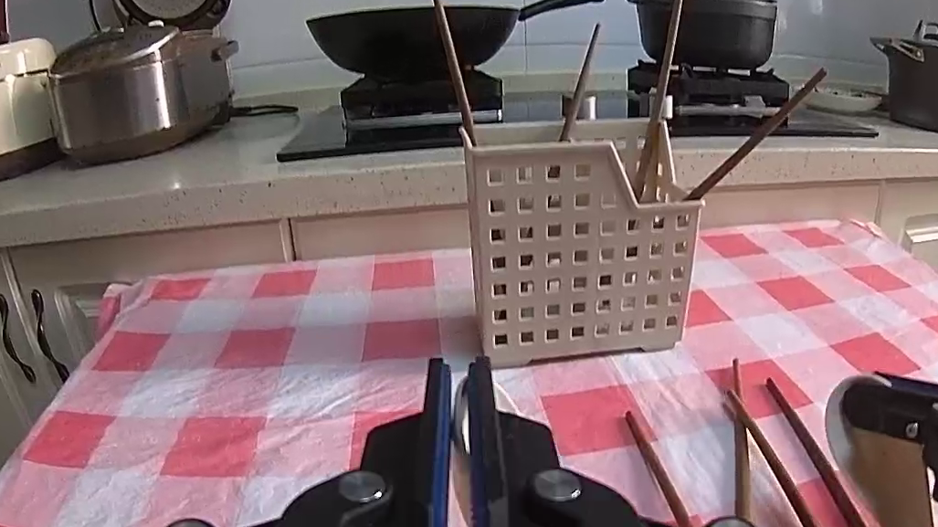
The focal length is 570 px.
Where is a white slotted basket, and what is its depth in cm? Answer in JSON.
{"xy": [576, 266], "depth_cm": 34.3}
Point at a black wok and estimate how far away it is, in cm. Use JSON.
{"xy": [378, 43], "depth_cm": 68.7}
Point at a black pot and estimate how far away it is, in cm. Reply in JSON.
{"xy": [728, 26], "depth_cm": 70.5}
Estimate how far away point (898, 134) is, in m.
0.668
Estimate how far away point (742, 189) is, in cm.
56.9
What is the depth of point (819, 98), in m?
0.859
